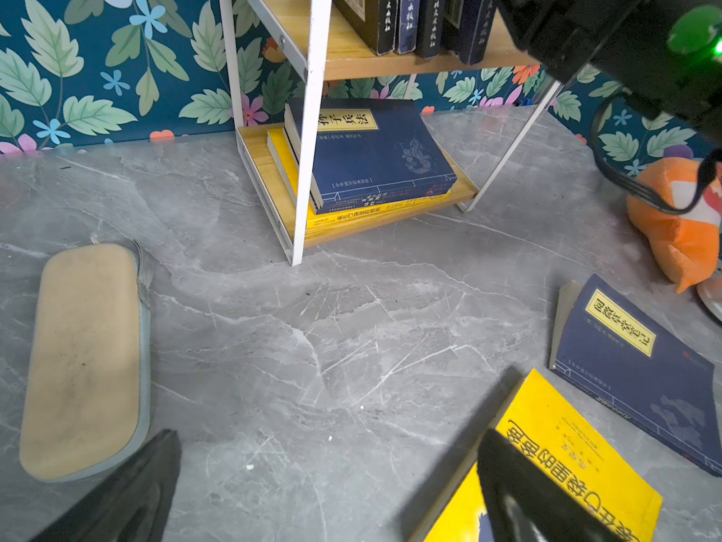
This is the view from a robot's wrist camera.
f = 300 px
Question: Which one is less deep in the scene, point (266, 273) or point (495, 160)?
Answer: Point (266, 273)

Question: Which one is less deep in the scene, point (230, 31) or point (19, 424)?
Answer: Point (19, 424)

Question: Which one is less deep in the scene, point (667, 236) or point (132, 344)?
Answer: Point (132, 344)

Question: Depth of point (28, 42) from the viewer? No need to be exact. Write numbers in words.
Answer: Eleven inches

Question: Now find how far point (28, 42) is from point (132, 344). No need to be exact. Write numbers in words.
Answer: Thirteen inches

